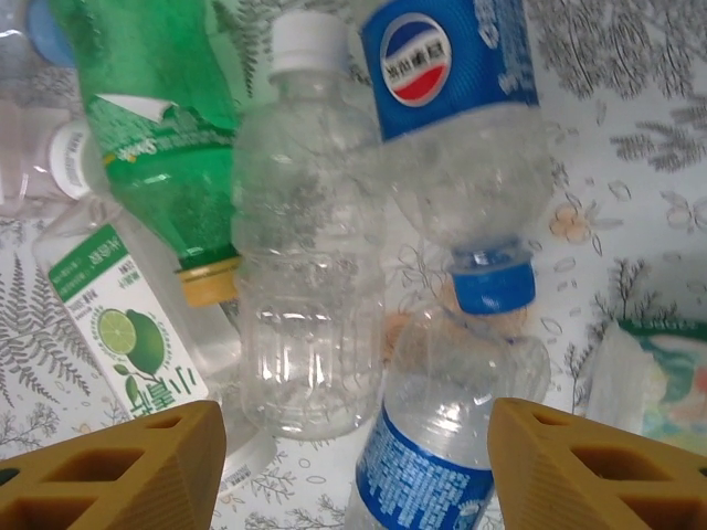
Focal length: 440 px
Ignoring sideways offset, the white-capped bottle seen at (304, 276) is ahead of the fingertips along the tool axis by 0.08 m.
Measured against the claw, the blue-labelled bottle seen at (425, 453) lies right.
From the hand's current position, the white-capped bottle seen at (304, 276) is to the left.
The blue-labelled bottle seen at (425, 453) lies at roughly 0.16 m from the camera.
